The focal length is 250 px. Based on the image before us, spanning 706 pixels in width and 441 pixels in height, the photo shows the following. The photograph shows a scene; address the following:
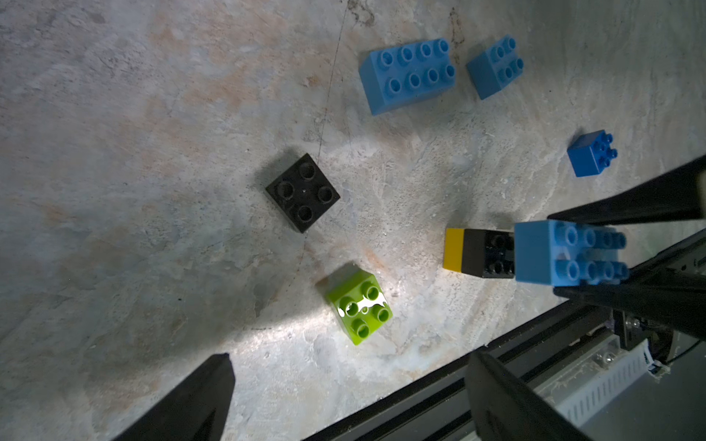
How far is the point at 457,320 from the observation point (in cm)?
21.1

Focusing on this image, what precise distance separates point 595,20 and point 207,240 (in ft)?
1.454

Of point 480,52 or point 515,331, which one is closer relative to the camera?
point 480,52

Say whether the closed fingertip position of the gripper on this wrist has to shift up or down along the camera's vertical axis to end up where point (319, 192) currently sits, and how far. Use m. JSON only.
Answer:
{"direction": "up", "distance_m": 0.068}

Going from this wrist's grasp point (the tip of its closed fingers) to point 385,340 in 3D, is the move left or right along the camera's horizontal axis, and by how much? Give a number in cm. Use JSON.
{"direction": "right", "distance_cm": 2.7}

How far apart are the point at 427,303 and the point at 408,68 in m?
0.163

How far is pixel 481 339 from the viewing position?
22.1 centimetres

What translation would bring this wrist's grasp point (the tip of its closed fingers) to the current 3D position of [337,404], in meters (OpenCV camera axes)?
(-0.008, 0.067, 0.078)

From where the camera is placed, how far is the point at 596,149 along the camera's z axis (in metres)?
0.244

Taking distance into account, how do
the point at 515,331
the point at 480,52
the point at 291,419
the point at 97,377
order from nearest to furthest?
the point at 97,377
the point at 291,419
the point at 480,52
the point at 515,331

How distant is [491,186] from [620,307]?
0.121 m

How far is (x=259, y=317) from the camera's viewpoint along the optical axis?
0.153 m

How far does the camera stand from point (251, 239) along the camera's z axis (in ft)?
0.496

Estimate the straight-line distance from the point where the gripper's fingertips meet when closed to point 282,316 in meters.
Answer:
0.076

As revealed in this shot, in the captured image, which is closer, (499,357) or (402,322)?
(402,322)

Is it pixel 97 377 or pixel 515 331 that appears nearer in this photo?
pixel 97 377

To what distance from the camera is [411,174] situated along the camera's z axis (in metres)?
0.192

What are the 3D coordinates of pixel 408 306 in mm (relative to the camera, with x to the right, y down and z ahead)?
(47, 60, 193)

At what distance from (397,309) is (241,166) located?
0.473 ft

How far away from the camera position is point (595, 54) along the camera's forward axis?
277 millimetres

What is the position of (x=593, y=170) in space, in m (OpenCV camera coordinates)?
(0.249, -0.052, 0.251)

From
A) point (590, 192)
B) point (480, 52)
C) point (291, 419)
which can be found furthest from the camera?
point (590, 192)

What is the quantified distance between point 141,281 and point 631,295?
251 mm

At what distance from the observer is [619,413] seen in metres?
0.299

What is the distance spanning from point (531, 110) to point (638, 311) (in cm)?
19.1

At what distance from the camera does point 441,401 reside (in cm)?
20.5

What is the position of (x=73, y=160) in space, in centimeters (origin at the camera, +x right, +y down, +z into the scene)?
(-13.6, -3.0, 12.2)
